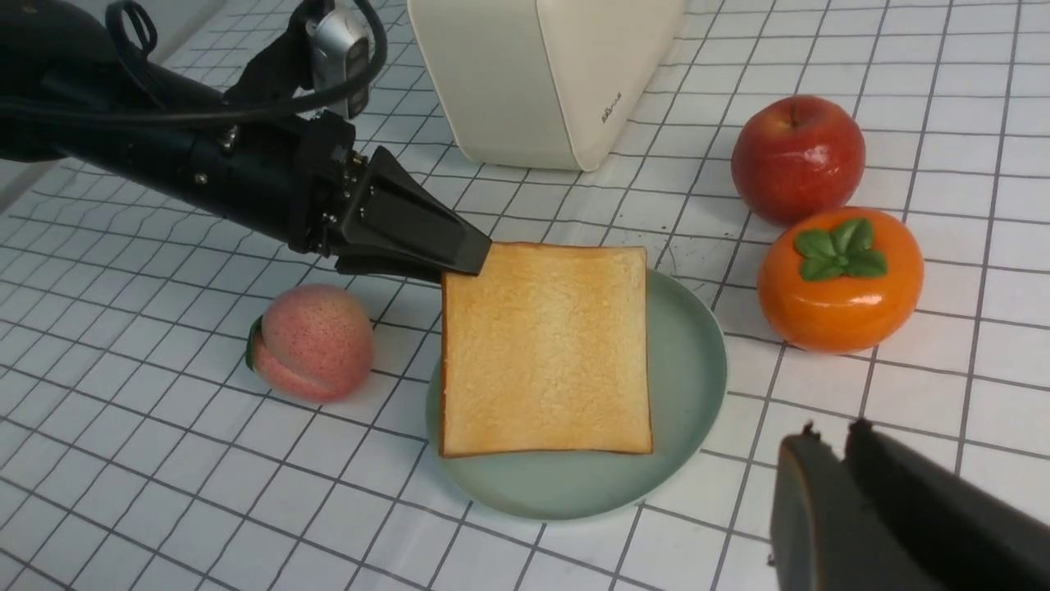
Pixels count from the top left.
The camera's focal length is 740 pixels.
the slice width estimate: 0.115 meters
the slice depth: 0.418 meters
